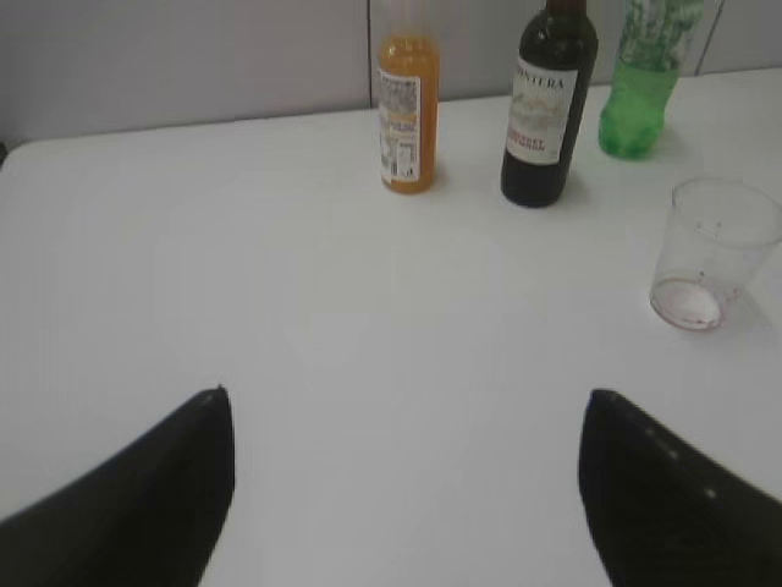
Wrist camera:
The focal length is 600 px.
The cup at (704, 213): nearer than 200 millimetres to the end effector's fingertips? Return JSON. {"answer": false}
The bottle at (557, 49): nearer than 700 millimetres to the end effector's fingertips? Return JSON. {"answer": true}
